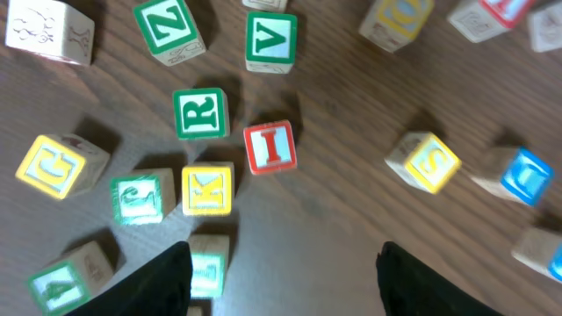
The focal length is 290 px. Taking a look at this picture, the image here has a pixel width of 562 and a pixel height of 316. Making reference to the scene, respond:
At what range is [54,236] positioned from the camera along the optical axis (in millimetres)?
201

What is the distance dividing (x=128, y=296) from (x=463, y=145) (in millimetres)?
242

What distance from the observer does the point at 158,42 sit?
16.7 centimetres

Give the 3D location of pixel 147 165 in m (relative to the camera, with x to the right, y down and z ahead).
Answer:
(-0.097, 0.005, 0.203)

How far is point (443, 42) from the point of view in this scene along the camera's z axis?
213mm

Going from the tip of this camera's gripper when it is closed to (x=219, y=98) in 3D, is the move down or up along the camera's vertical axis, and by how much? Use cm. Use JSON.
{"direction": "up", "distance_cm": 7.0}

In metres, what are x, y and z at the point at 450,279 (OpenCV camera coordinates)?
(0.138, 0.100, 0.234)

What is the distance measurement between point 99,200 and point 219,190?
0.314 feet

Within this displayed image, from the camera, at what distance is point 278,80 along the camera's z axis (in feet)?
0.673

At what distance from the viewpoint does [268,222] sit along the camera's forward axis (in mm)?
215

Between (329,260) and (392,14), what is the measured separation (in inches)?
7.03

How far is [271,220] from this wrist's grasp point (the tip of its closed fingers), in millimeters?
121

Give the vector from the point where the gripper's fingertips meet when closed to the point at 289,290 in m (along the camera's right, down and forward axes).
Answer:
(0.006, 0.070, 0.127)

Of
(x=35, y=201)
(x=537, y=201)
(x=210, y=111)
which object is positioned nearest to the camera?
(x=210, y=111)

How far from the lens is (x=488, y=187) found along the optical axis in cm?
21.5

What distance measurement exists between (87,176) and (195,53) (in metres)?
0.107

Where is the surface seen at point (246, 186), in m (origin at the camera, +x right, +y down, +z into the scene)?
(-0.027, 0.021, 0.211)

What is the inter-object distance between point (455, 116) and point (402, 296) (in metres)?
0.189

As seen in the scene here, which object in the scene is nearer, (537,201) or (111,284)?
(111,284)

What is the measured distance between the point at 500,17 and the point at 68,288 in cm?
32.3

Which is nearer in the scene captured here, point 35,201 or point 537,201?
point 35,201

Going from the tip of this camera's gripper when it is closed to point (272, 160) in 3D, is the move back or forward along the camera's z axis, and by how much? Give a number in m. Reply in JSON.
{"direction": "forward", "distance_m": 0.084}

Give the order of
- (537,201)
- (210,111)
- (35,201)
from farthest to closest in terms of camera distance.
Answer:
(537,201)
(35,201)
(210,111)

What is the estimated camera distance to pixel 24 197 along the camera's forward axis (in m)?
0.197

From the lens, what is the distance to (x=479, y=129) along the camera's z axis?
22.3cm

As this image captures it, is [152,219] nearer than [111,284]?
Yes

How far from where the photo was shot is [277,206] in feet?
0.704
